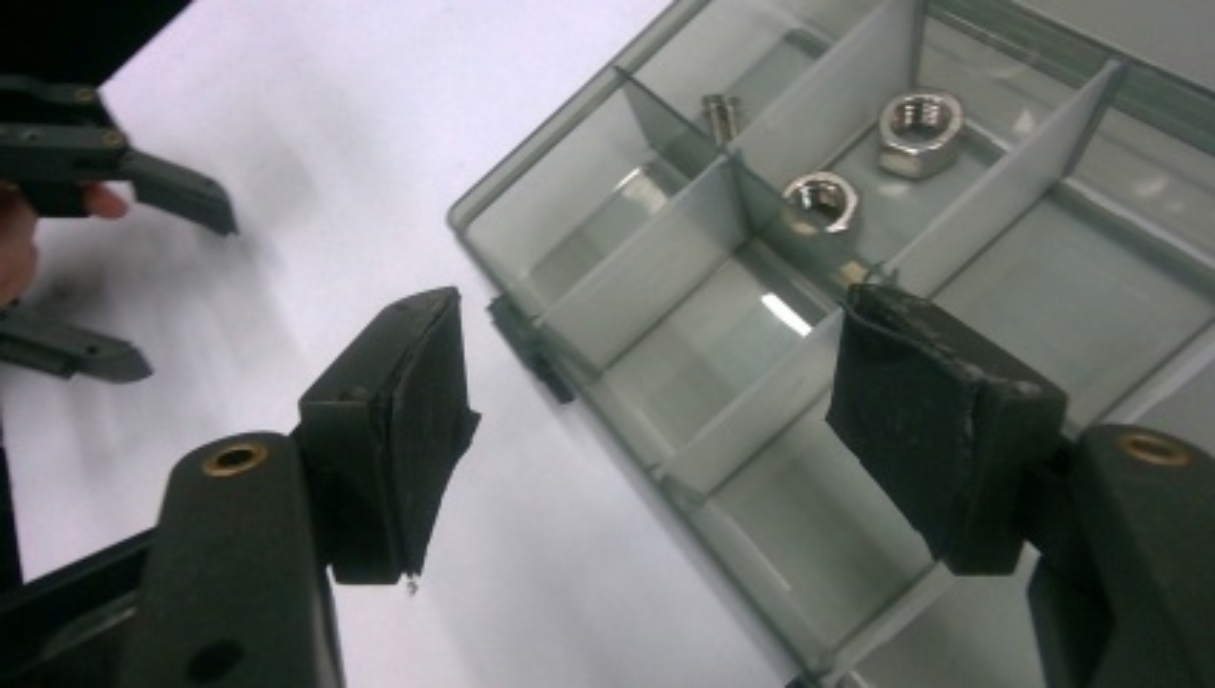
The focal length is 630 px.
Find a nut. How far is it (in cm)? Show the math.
Location: (921, 121)
Endpoints: (919, 93), (919, 176)
Size in pixels = 176 - 93 = 83 px
Real size ≈ 2.4 cm
Depth = focal length · real size / size in pixels = 630 · 2.4 / 83 = 18.2 cm
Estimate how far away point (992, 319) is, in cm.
15.5
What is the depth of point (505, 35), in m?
0.258
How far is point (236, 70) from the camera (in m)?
0.327
